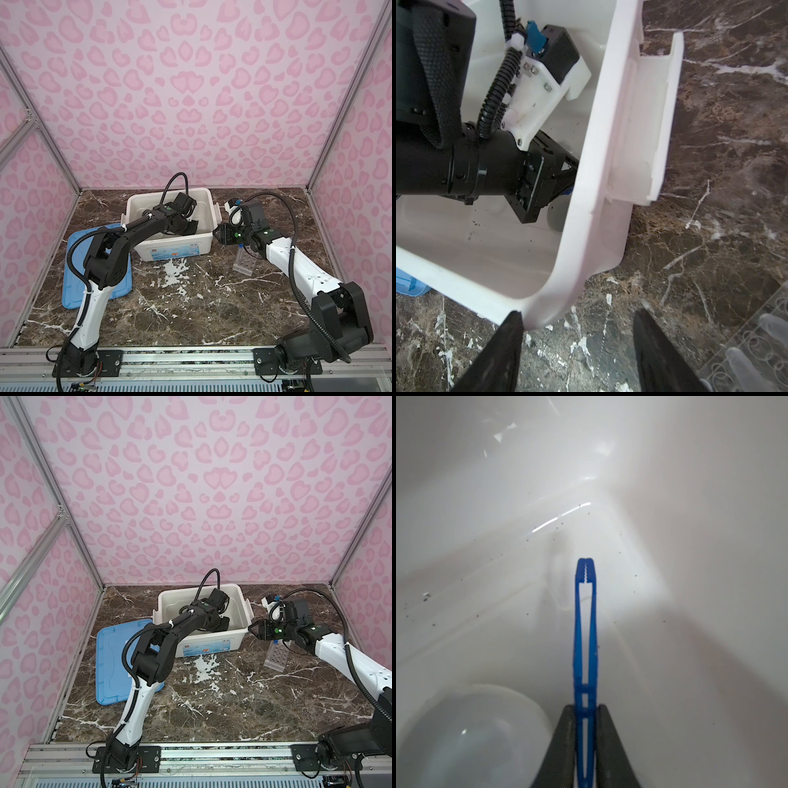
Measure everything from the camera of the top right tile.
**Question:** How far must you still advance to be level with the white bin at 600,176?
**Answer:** 1.3 in

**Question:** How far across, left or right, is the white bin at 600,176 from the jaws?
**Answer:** Right: 0.5 in

